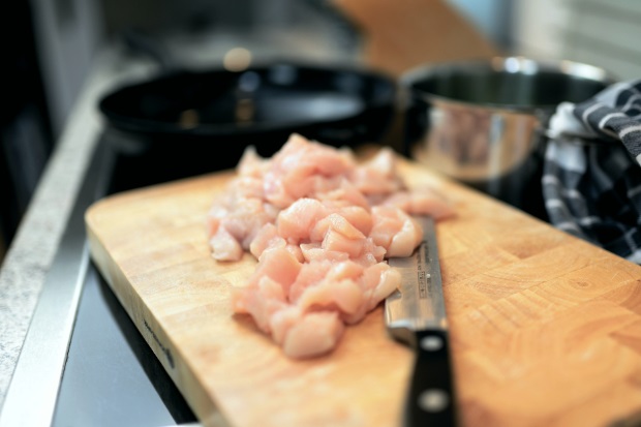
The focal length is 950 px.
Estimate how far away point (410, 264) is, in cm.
68.3
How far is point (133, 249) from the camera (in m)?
0.713
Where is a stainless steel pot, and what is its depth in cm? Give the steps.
Position in the image: (493, 119)
Edges: (406, 142), (615, 80)
Size in pixels = sqrt((615 - 406)^2 + (142 - 80)^2) = 218 px
Physical size ≈ 18.5 cm
Distance = focal length * physical size / size in pixels = 950 * 18.5 / 218 = 80.6 cm
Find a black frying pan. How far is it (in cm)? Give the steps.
Position in the image: (250, 112)
Edges: (108, 120), (395, 97)
Size in pixels = sqrt((395 - 108)^2 + (120 - 97)^2) = 288 px
Physical size ≈ 29.1 cm
Distance = focal length * physical size / size in pixels = 950 * 29.1 / 288 = 96.0 cm
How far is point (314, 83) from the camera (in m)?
1.023
